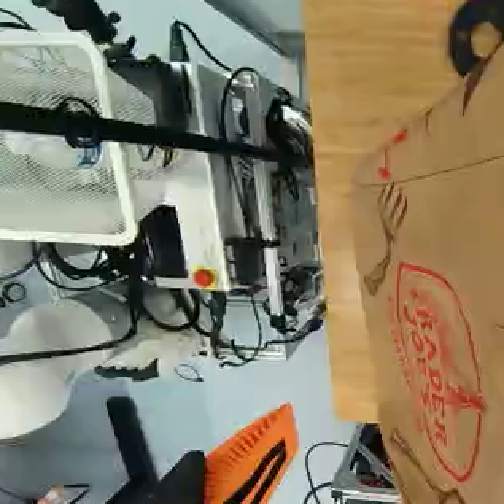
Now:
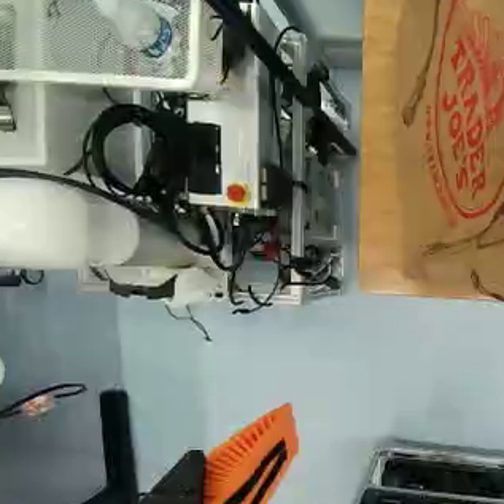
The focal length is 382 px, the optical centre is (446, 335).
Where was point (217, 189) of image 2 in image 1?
[182, 272]
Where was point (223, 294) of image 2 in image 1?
[207, 353]
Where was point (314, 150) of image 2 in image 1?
[283, 182]
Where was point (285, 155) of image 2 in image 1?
[250, 218]
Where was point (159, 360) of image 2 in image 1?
hidden
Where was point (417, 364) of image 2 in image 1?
hidden
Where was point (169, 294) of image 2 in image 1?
[153, 375]
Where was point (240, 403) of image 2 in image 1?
[242, 405]
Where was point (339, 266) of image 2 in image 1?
[324, 284]
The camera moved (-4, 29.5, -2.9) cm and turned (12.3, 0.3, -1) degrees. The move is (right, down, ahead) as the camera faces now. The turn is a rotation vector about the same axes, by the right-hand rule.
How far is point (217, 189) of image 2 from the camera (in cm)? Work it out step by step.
Same point in image 1: (182, 272)
Lens distortion: small
Without the rotation = (182, 272) rotated by (-12.3, -0.3, 1) degrees = (183, 350)
Parallax in y = 350 - 189 = 161 px
Pixels from centre = 350 - 335 = 15 px
Depth = (focal length · move down - pixels from centre · move ahead) / parallax = (382 · 29.5 - 15 · (-2.9)) / 161 = (11269 - (-43.5)) / 161 = 11312.5 / 161 = 70.3 cm
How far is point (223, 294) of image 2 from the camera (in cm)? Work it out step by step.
Same point in image 1: (207, 353)
Lens distortion: small
Without the rotation = (207, 353) rotated by (-12.3, -0.3, 1) degrees = (195, 433)
Parallax in y = 433 - 294 = 139 px
Pixels from centre = 433 - 335 = 98 px
Depth = (focal length · move down - pixels from centre · move ahead) / parallax = (382 · 29.5 - 98 · (-2.9)) / 139 = (11269 - (-284.2)) / 139 = 11553.2 / 139 = 83.1 cm
